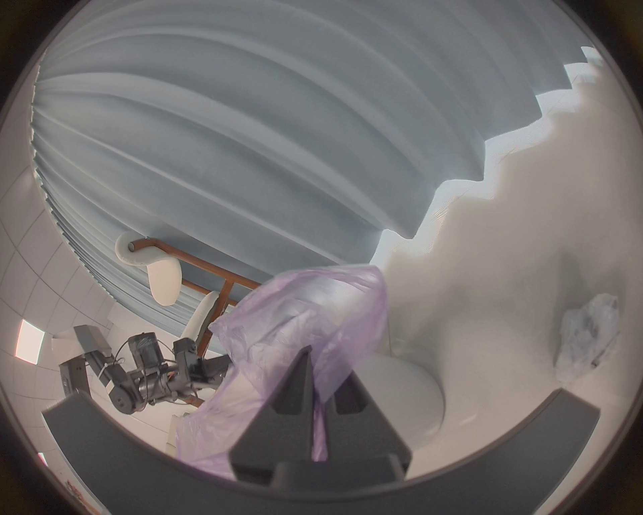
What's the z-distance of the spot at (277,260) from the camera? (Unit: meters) 0.563
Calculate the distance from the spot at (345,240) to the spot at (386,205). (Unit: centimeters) 16.5
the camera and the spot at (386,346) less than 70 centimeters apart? yes
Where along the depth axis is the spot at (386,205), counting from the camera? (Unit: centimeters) 35.8
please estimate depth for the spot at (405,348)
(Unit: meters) 0.321
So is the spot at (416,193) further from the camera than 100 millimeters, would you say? yes
